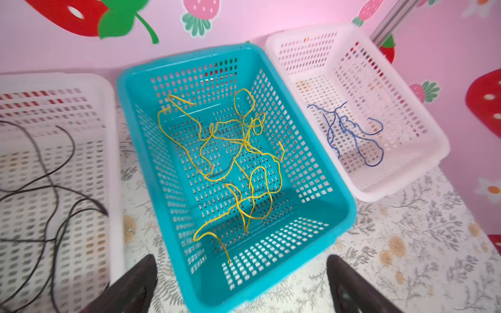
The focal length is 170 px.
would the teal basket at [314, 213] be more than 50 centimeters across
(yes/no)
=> no
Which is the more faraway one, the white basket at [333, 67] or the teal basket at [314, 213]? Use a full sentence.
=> Out of the white basket at [333, 67] and the teal basket at [314, 213], the one further from the camera is the white basket.
